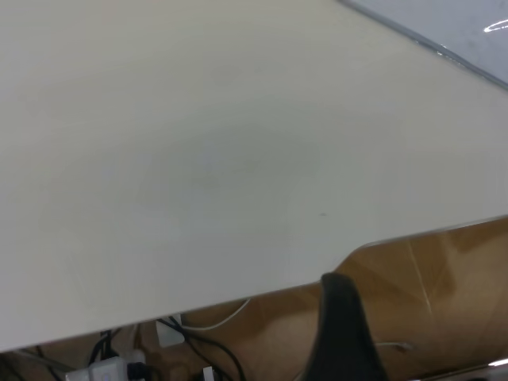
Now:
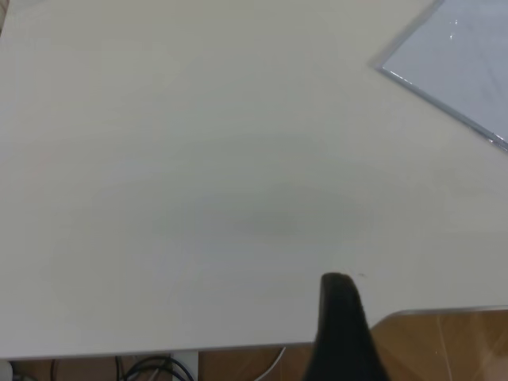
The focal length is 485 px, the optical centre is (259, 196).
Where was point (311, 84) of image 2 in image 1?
[247, 14]
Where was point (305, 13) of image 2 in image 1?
out of view
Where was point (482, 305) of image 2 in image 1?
[444, 226]
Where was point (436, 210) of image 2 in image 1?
[392, 136]
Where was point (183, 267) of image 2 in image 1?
[141, 235]
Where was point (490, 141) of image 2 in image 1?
[440, 54]
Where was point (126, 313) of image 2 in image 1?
[89, 292]
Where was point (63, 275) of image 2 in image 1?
[13, 262]
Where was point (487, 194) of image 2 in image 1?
[441, 111]
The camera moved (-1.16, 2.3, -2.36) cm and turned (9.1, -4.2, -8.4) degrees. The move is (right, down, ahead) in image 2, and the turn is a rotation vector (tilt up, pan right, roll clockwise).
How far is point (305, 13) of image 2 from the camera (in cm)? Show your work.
Match in image 1: out of view, so can't triangulate
Estimated depth ≈ 58.7 cm
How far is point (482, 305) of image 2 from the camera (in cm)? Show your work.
Match in image 1: (444, 226)
Lens distortion: small
Corrected for the turn = (444, 226) rotated by (-9.1, 4.2, 8.4) degrees = (479, 338)
Disparity in y = 338 - 305 = 33 px
Pixels from centre = 338 - 196 = 142 px
Depth = (focal length * move down - pixels from centre * move ahead) / disparity = (485 * 2.3 - 142 * (-2.36)) / 33 = (1115.5 - (-335.12)) / 33 = 1450.62 / 33 = 44.0 cm
